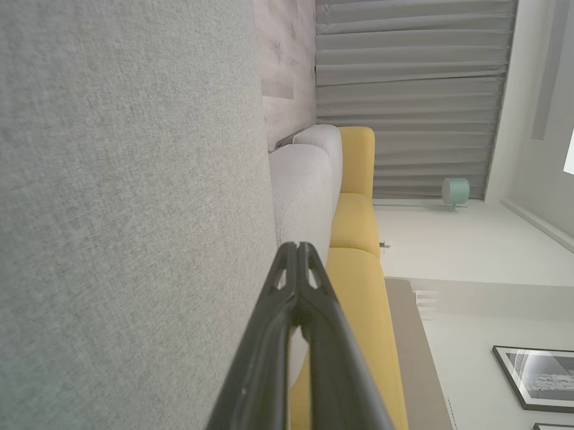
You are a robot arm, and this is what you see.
depth gap the surface at (516, 178) vs the surface at (29, 34): 291.8 centimeters
range to the surface at (76, 165): 11.7 centimeters
the surface at (11, 177) depth value: 9.6 centimeters
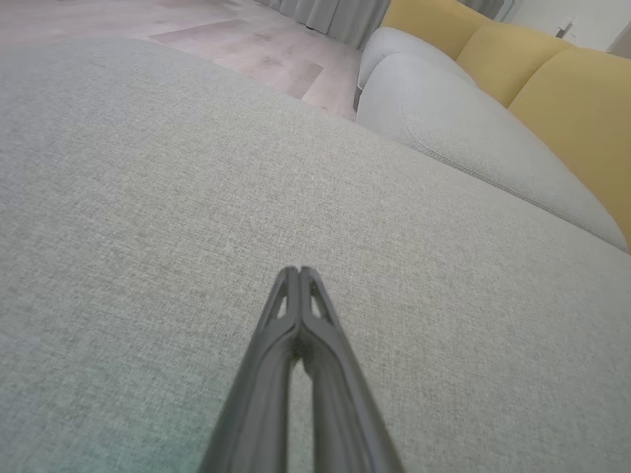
range to the surface at (353, 387): 6.2 centimeters
the surface at (224, 180) depth value: 20.6 centimeters
